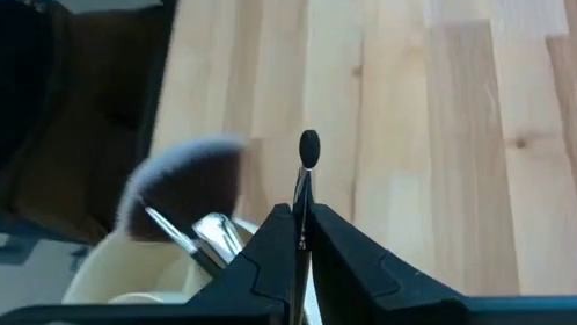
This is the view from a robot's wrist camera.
which is deeper pixel (279, 154) or pixel (541, 121)

pixel (279, 154)

which is deeper pixel (391, 44) or pixel (541, 196)

pixel (391, 44)

which is deeper pixel (571, 253) or pixel (457, 109)

pixel (457, 109)

